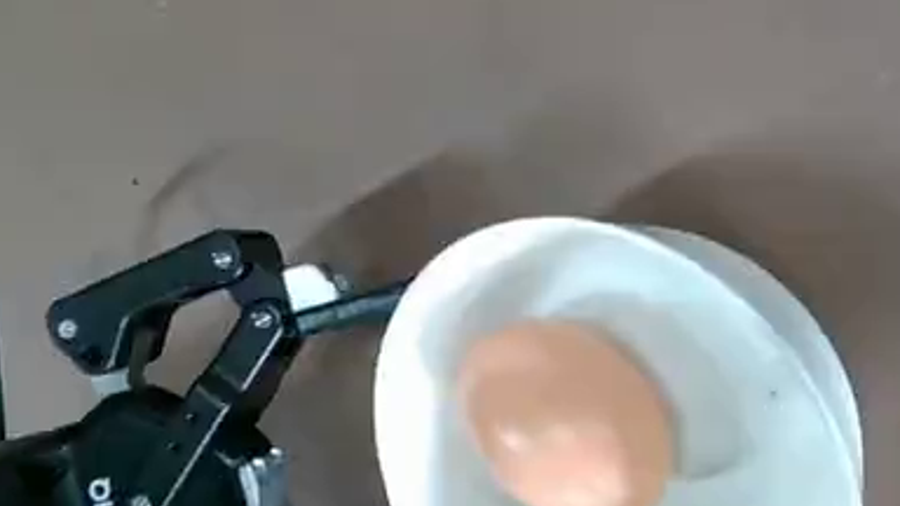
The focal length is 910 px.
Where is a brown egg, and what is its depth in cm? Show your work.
Position in the image: (566, 411)
Opposite edges: (485, 457), (656, 386)
Size in pixels = sqrt((656 - 485)**2 + (457 - 386)**2) = 185 px
Physical size ~ 4.3 cm
Depth = focal length * physical size / size in pixels = 910 * 4.3 / 185 = 21.2 cm
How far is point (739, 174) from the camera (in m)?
0.215
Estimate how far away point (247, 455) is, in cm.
23.5
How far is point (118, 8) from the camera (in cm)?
33.8
